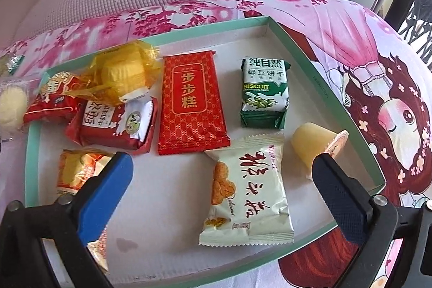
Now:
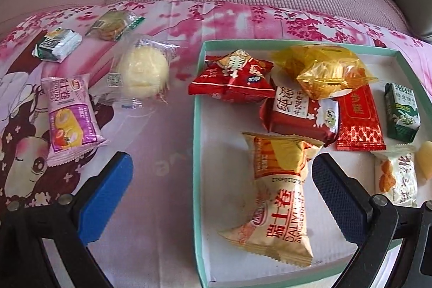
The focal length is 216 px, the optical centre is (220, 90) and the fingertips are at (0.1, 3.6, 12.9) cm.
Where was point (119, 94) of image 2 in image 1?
[1, 131]
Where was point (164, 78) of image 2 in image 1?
[22, 112]
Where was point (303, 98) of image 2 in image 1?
[110, 106]
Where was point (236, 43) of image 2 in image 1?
[70, 64]
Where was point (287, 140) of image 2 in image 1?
[77, 154]
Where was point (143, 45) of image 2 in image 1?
[3, 88]
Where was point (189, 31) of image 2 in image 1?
[51, 59]
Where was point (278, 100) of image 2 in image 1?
[86, 113]
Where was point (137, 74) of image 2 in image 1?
[1, 114]
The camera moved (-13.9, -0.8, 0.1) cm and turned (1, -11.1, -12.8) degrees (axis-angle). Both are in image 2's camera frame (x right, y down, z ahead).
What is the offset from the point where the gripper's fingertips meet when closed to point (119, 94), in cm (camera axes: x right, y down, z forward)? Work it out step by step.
Match in image 1: (1, 131)
Lens distortion: too large to triangulate
Depth ≈ 19.5 cm
Right of the camera ≈ -9.9 cm
Down from the camera ≈ 0.3 cm
From the fingertips = (right, down, depth) − fingertips = (-9.9, 0.3, 19.5) − (0.1, 3.6, 12.9) = (-10.0, -3.3, 6.6) cm
Between the fingers? no
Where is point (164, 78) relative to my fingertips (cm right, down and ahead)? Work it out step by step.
Match in image 1: (22, 112)
Lens distortion: too large to triangulate
Depth ≈ 21.3 cm
Right of the camera = (x − centre x) × depth ÷ focal length = (164 − 220) × 21.3 ÷ 216 = -5.5 cm
Down from the camera = (y − centre y) × depth ÷ focal length = (78 − 90) × 21.3 ÷ 216 = -1.2 cm
From the fingertips = (right, down, depth) − fingertips = (-5.5, -1.2, 21.3) − (0.1, 3.6, 12.9) = (-5.6, -4.8, 8.4) cm
Between the fingers? no
